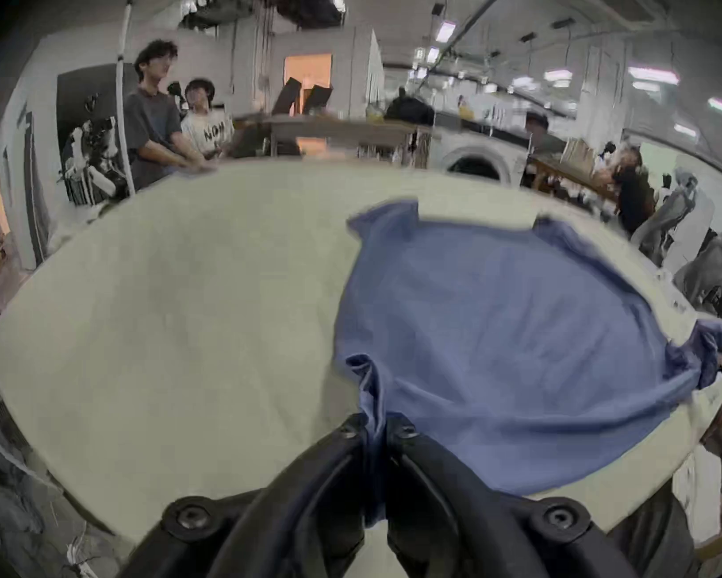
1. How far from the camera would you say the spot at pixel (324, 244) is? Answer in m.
0.390 metres
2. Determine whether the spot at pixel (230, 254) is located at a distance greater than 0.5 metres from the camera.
no
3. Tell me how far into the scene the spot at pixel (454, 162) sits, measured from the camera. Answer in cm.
123.4 centimetres
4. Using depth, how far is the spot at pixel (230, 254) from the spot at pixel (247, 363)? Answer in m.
0.231 metres
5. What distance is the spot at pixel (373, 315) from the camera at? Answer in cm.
22.2 centimetres
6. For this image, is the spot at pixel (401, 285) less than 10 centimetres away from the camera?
no
